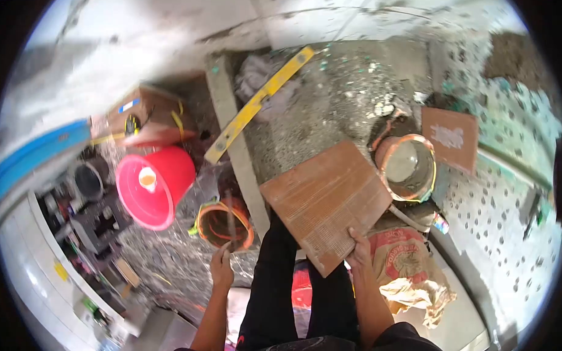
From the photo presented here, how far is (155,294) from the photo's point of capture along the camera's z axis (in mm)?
1584

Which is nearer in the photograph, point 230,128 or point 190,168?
point 230,128

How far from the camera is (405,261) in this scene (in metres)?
0.578

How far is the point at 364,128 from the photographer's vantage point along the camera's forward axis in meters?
0.770

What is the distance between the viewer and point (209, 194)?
39.79 inches

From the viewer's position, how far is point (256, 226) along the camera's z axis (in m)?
0.822

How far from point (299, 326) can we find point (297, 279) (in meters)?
0.320

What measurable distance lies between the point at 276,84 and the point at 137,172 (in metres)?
0.752

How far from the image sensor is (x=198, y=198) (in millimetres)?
1024

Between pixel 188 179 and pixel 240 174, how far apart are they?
0.345 m

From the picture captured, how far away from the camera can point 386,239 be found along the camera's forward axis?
705 millimetres

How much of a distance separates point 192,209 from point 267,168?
603 millimetres

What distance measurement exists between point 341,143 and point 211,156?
1.453 ft

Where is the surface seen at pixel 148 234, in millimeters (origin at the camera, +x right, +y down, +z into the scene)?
(-1061, 467, 1174)

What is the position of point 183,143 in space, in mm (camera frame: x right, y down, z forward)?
(-522, -175, 902)

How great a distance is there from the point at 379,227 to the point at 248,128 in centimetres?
80.8

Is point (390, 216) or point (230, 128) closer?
point (230, 128)

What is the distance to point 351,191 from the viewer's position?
18.96 inches

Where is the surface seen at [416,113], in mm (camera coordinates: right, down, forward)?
(656, -306, 698)

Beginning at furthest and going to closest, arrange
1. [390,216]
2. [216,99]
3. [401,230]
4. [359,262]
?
[390,216]
[401,230]
[216,99]
[359,262]

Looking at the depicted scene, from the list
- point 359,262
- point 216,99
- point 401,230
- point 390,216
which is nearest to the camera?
point 359,262

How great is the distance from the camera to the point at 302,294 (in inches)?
42.40
